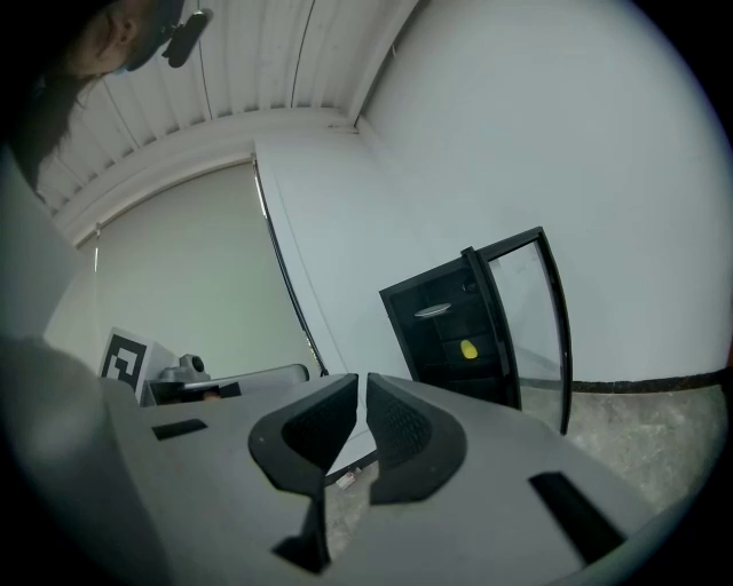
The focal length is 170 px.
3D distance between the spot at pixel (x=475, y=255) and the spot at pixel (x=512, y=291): 7.5 inches.
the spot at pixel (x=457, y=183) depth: 36.2 inches.
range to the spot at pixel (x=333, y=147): 50.6 inches.
